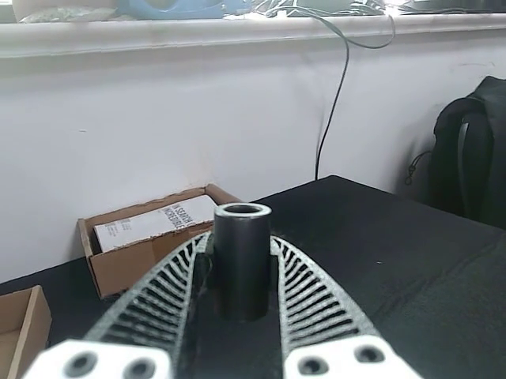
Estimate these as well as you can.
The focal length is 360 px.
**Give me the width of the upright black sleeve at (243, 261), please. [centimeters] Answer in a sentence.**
Edge to edge, the upright black sleeve at (243, 261) spans 2.0 centimeters.

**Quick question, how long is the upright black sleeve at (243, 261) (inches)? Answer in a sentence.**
Measured along its longest side, the upright black sleeve at (243, 261) is about 1.6 inches.

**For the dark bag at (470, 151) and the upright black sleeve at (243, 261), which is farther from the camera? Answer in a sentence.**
Of the dark bag at (470, 151) and the upright black sleeve at (243, 261), the one farther from the camera is the dark bag.

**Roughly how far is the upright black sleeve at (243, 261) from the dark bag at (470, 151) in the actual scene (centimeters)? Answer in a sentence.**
The estimated distance from the dark bag at (470, 151) to the upright black sleeve at (243, 261) is 67.6 centimeters.

